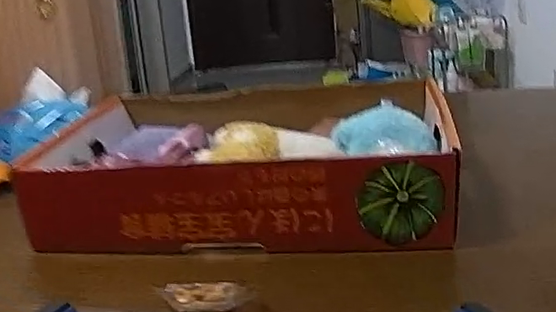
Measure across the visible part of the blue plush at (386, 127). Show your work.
Actual span ≈ 8.4 cm
Edges: (330, 129), (429, 126)
Span in the image = √((429 - 330)² + (129 - 126)²) = 99 px
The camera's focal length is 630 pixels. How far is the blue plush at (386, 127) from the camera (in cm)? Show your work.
Distance from the camera = focal length · actual span / span in the image = 630 · 8.4 / 99 = 53.5 cm
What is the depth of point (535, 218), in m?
0.444
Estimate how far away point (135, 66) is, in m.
4.067
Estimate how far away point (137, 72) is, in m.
4.100
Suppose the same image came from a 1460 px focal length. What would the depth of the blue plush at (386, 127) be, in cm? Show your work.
Distance from the camera = focal length · actual span / span in the image = 1460 · 8.4 / 99 = 123.9 cm
